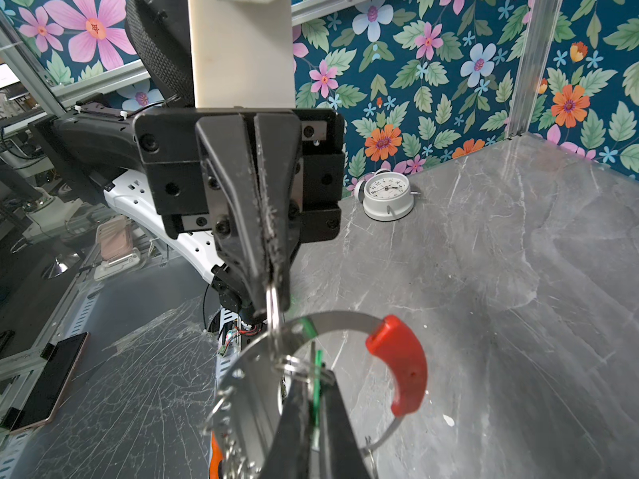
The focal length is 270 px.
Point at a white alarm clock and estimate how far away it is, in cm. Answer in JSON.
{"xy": [385, 196], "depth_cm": 59.9}
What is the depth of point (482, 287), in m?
0.443
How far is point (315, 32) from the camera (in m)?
0.553
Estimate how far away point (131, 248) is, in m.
0.733
